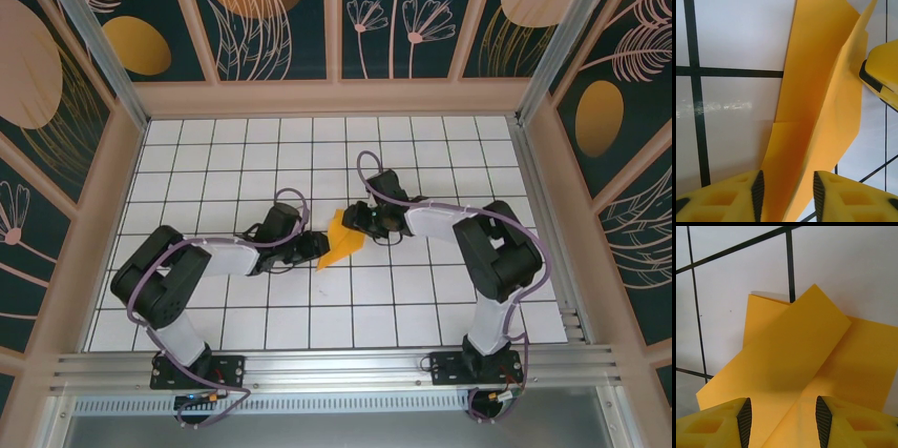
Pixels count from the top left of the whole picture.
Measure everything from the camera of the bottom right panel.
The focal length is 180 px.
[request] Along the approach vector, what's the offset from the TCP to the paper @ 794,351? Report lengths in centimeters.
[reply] 1.9 centimeters forward.
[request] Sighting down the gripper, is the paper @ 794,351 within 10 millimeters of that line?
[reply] no
